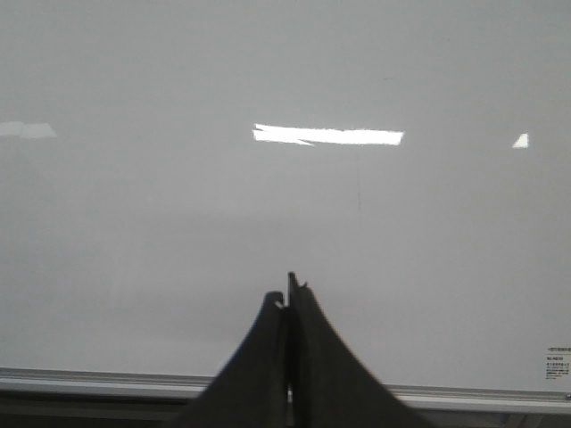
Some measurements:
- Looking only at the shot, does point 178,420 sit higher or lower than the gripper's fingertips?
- Lower
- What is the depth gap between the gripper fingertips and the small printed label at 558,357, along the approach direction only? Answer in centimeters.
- 21.1 cm
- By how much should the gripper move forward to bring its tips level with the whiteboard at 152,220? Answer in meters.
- 0.241 m
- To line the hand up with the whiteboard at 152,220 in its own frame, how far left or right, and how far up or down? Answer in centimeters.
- Left 11.4 cm / down 7.2 cm
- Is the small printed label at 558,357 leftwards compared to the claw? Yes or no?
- No
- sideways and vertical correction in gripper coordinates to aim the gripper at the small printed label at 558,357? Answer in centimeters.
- Right 23.0 cm / down 18.4 cm
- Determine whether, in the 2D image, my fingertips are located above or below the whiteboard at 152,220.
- Below
